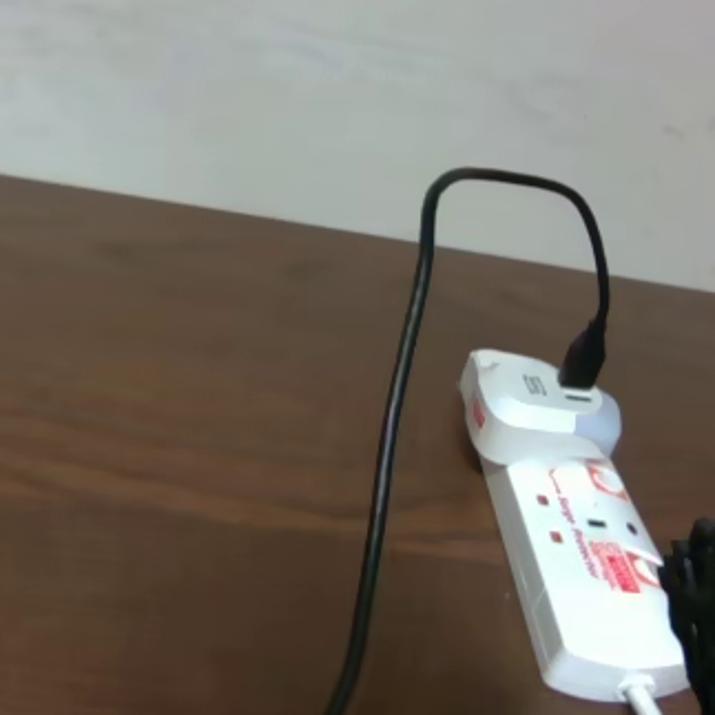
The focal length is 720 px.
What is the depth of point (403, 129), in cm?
57.4
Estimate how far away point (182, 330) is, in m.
0.445
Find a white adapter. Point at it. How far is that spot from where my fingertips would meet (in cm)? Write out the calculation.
Where the fingertips would meet: at (299, 597), depth: about 9.5 cm
White adapter: at (585, 561), depth: about 29.0 cm
Ahead = object depth - fingertip depth = 29.0 - 9.5 = 19.5 cm
Right of the fingertips: about 11.6 cm
Down from the fingertips: about 5.8 cm
Total distance = sqrt(ahead^2 + right^2 + down^2) = sqrt(19.5^2 + 11.6^2 + 5.8^2) = 23.4 cm
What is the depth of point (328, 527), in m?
0.324
